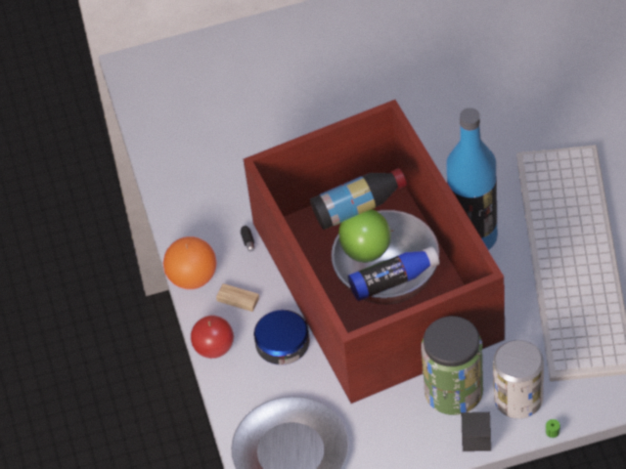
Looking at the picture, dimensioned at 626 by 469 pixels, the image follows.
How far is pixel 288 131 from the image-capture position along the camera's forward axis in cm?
396.5

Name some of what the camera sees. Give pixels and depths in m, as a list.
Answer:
- can [518,379]: 3.521 m
- plug [247,237]: 3.821 m

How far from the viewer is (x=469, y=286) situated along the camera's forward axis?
355.0cm

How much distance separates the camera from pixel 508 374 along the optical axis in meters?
3.526

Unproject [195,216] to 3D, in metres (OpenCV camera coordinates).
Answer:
(-0.189, -0.029, 3.876)

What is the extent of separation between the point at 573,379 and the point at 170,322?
1188 mm

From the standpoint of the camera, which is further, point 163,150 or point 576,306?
point 163,150

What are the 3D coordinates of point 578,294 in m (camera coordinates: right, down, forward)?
(0.409, 0.093, 3.712)

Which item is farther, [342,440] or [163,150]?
[163,150]

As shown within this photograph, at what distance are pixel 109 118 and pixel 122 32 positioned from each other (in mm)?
216

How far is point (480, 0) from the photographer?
410.3 cm

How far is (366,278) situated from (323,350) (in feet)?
0.450

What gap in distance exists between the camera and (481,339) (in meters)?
3.663

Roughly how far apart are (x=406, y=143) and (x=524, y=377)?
1.497ft

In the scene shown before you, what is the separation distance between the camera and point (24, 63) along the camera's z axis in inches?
198.36

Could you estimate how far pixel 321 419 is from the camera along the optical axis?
362.0cm

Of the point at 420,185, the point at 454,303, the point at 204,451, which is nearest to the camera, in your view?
the point at 454,303

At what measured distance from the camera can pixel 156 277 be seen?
4.630 metres
